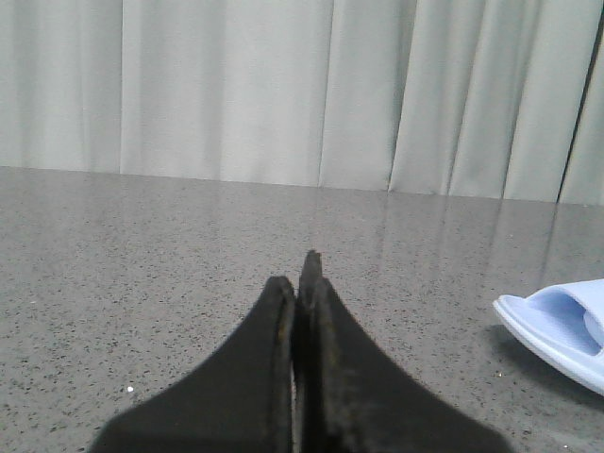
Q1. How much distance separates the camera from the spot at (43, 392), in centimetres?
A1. I'd say 25 centimetres.

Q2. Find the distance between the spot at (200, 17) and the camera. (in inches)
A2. Roughly 27 inches.

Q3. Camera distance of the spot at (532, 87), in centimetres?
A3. Estimated at 75 centimetres.

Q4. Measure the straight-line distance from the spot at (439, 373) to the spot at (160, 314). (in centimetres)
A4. Roughly 20 centimetres.

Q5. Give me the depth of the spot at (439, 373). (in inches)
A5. About 12 inches.

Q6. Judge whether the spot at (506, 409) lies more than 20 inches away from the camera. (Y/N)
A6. N.

